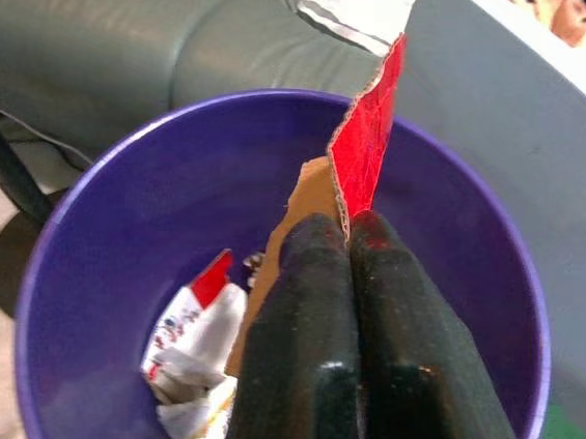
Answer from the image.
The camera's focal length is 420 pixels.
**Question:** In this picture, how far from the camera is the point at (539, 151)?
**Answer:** Around 280mm.

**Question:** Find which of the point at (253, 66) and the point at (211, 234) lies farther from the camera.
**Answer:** The point at (253, 66).

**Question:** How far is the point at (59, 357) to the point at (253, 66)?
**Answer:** Around 401mm.

